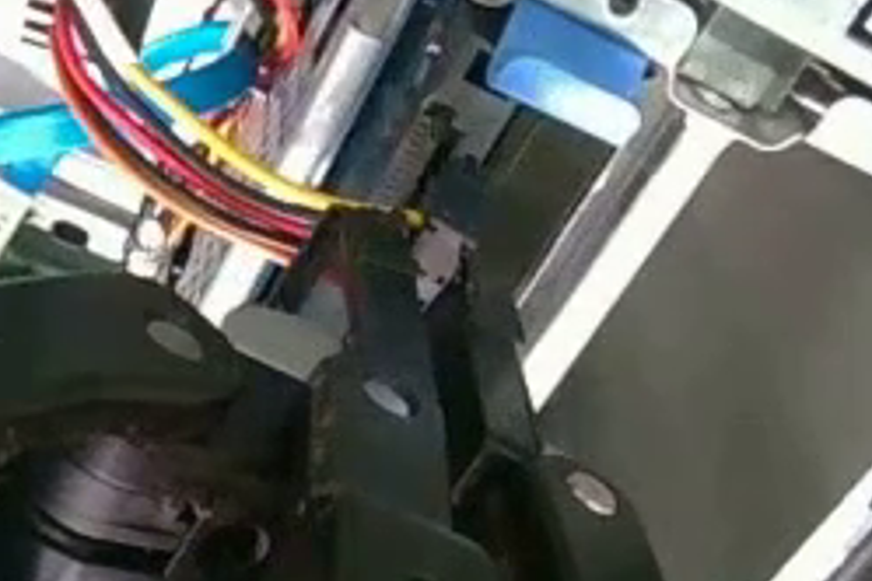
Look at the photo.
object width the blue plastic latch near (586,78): 11 mm.
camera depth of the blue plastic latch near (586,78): 144 mm.
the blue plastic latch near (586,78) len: 16 mm.
